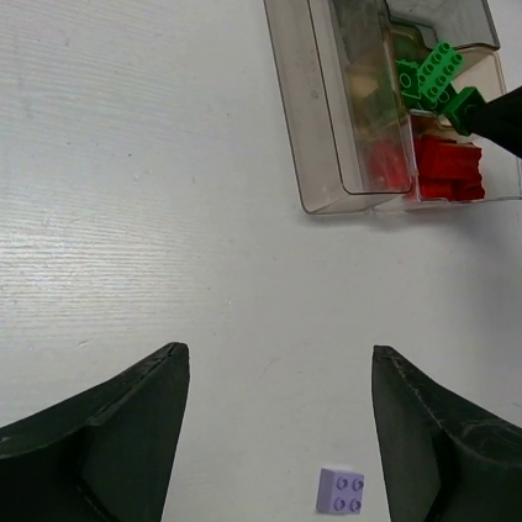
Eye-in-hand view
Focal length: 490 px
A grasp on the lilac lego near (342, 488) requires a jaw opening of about 0.037 metres.
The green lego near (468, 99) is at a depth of 0.448 metres.
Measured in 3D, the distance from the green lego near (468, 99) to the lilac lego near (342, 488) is 0.365 metres.
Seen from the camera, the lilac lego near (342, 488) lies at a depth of 0.388 metres.
